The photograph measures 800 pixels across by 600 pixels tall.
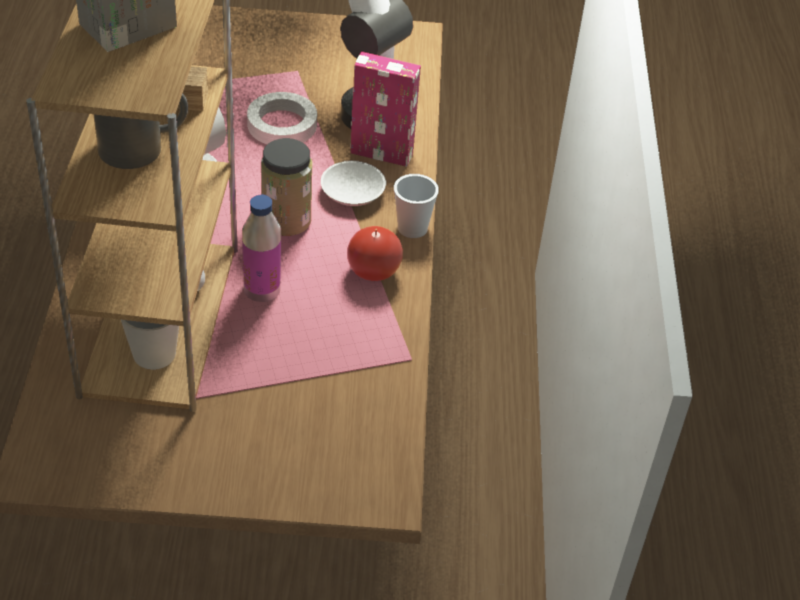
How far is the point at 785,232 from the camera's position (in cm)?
304.0

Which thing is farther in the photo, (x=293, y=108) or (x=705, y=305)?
(x=705, y=305)

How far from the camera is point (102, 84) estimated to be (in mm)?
1466

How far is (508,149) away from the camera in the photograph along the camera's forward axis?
3.19m

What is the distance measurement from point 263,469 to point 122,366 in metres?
0.25

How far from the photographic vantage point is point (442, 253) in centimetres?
292.4

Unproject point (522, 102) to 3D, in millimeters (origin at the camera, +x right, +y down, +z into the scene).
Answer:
(300, -484, 3319)

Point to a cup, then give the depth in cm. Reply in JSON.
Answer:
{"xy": [414, 204], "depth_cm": 198.1}

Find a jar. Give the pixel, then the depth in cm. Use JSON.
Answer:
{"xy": [288, 183], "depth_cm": 194.3}

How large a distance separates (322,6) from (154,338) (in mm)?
1983

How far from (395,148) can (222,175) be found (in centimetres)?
37.4

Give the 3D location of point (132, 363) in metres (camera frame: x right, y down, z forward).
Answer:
(-0.359, 0.085, 1.817)

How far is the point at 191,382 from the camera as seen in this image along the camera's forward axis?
1.74 m

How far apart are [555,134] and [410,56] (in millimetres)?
939

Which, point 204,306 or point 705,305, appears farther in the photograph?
point 705,305

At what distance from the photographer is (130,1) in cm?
148.4

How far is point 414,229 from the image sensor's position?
2026 millimetres

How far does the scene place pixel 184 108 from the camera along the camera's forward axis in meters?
1.62

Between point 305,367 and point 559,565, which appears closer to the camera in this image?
point 305,367
